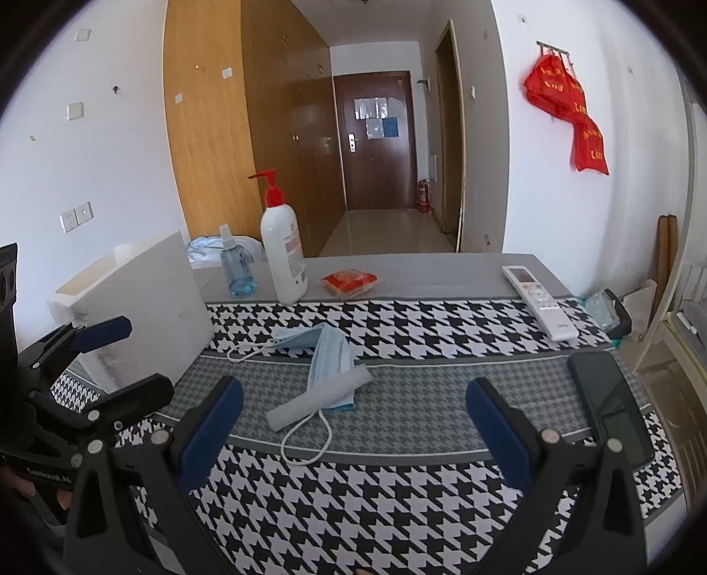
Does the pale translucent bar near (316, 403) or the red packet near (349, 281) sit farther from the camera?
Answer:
red packet
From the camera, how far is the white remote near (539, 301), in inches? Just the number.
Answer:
12.4
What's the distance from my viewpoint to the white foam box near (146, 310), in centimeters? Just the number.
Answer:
23.3
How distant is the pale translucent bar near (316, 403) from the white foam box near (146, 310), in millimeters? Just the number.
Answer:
211
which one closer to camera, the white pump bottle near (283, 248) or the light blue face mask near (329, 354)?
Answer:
light blue face mask
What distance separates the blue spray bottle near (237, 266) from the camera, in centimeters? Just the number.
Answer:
42.2
